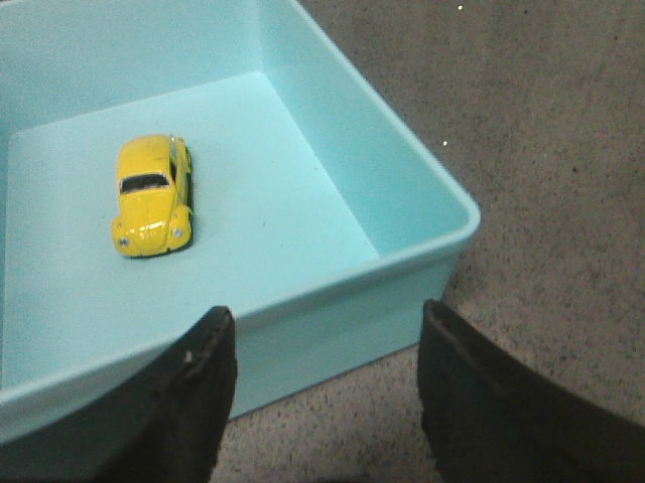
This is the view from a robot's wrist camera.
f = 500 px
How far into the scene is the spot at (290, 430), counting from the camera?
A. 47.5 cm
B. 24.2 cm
B
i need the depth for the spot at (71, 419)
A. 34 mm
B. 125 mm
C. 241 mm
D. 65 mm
D
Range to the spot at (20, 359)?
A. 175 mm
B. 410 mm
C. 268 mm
C
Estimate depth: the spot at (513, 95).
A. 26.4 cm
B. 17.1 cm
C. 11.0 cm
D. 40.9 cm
D
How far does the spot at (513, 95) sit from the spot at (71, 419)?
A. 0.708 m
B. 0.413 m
B
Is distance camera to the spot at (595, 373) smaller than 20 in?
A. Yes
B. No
A
